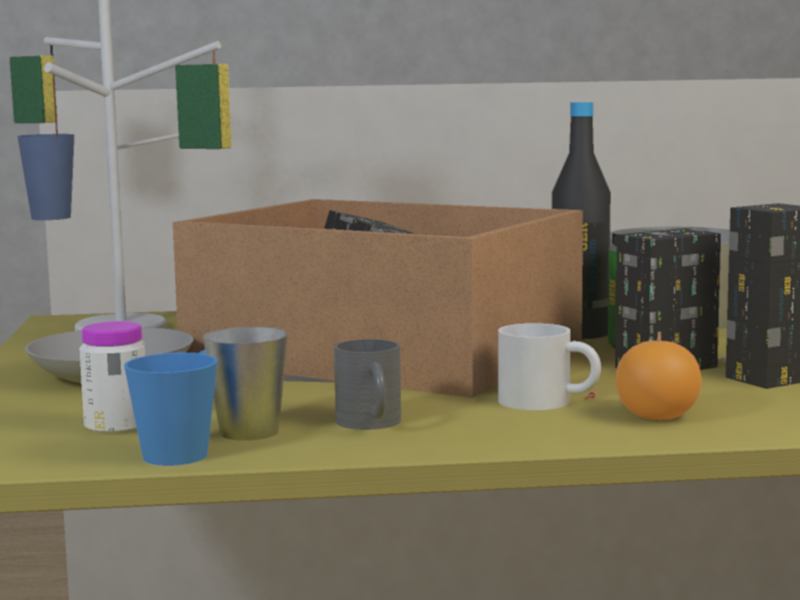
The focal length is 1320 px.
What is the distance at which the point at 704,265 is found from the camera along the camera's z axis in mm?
1492

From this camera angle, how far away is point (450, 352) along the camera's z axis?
1404 millimetres

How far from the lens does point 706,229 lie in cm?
189.1

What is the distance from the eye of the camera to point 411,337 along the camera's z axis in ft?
4.678

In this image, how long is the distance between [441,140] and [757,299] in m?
0.878

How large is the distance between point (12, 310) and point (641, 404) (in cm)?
295.6

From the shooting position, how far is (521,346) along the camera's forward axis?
1.341 metres

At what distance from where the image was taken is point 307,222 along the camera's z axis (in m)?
1.795

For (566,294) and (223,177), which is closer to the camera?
(566,294)

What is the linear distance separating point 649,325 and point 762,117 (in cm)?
91.1

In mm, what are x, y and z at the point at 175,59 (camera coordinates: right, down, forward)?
(-284, -304, 1667)

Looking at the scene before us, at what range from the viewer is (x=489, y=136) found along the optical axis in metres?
2.200

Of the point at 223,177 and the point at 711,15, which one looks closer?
the point at 223,177

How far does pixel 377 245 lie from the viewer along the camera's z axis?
1.429 metres

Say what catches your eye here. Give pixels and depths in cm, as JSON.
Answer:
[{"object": "mug", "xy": [540, 366], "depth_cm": 134.1}]

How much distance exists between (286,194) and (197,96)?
0.530 m

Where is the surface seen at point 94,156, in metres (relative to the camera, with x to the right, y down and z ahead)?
(-0.497, -0.233, 2.140)
